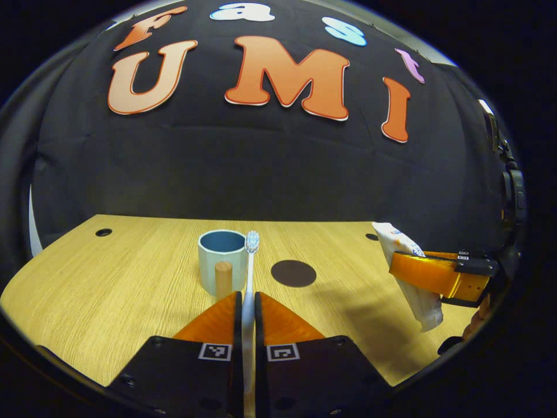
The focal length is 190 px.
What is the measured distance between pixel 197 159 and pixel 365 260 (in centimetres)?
55.7

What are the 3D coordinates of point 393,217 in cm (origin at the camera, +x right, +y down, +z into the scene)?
(53.6, 4.0, 73.8)

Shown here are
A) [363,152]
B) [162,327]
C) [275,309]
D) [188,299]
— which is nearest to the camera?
[275,309]

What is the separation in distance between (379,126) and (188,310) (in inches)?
30.21

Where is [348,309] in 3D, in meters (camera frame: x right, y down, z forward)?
(0.138, 0.200, 0.274)

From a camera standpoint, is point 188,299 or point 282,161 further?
point 282,161

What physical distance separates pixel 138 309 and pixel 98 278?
0.14m

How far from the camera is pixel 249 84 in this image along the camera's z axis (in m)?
0.40

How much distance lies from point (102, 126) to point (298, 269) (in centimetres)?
73.7

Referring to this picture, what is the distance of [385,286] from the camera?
0.33 meters

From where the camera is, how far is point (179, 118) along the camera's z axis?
0.40 metres

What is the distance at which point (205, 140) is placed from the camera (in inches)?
17.79

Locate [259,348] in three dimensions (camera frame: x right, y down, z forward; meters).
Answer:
(-0.004, 0.075, 0.064)

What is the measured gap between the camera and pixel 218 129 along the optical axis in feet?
1.46

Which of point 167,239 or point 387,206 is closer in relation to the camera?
point 167,239

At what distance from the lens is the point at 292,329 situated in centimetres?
8.4

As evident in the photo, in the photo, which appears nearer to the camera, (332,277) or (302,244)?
(332,277)

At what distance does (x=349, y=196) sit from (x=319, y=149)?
0.23 metres

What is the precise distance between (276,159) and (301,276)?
365 mm

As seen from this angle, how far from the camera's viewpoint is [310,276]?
364 millimetres

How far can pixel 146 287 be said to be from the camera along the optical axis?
243 mm

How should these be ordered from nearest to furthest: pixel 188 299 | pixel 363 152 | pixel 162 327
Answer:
pixel 162 327 < pixel 188 299 < pixel 363 152

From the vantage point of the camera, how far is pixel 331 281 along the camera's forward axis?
35.0cm
